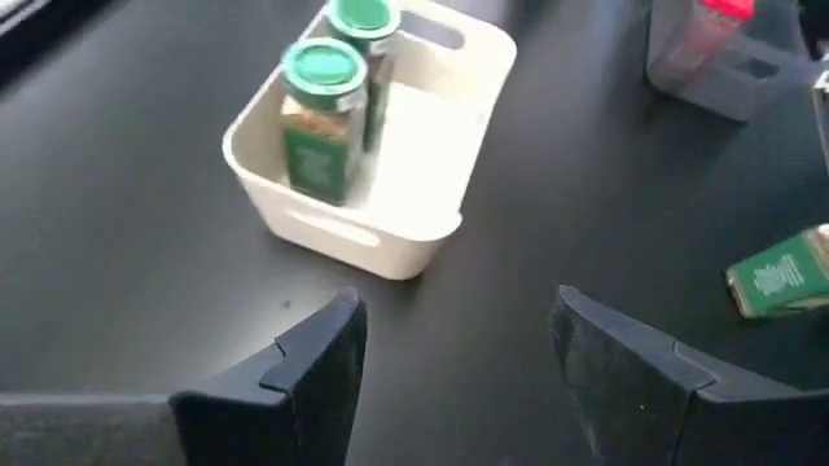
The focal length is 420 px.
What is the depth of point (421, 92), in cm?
37.8
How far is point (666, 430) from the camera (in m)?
0.063
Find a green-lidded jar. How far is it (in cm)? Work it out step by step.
Location: (324, 65)
Edge pixels: (280, 119), (364, 123)
Apparent size = √((364 − 280)² + (123 − 119)²) = 84 px
Actual size ≈ 4.9 cm
Depth = focal length × actual size / apparent size = 420 × 4.9 / 84 = 24.5 cm
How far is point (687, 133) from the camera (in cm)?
42.5
